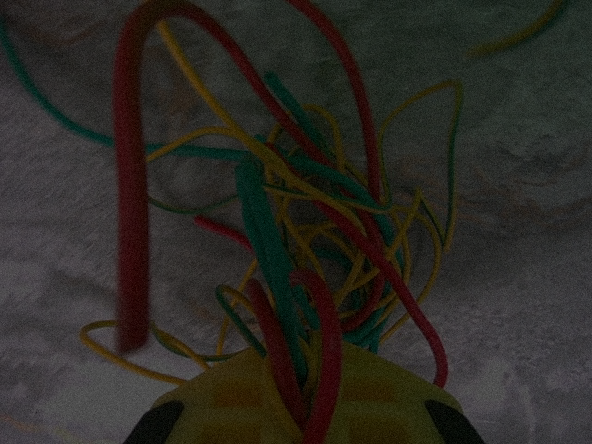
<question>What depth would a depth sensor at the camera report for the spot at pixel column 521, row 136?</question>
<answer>4.8 inches.</answer>
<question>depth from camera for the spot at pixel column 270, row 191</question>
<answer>4.3 inches.</answer>
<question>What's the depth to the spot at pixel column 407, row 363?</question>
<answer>5.0 inches.</answer>
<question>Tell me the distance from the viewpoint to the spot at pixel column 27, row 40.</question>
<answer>4.3 inches.</answer>
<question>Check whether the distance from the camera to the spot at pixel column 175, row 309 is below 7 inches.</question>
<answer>Yes.</answer>
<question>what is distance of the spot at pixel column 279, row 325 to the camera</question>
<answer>2.5 inches.</answer>
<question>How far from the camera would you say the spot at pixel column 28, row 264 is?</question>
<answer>4.6 inches.</answer>
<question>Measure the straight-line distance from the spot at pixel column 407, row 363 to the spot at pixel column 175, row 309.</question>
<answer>3.3 inches.</answer>
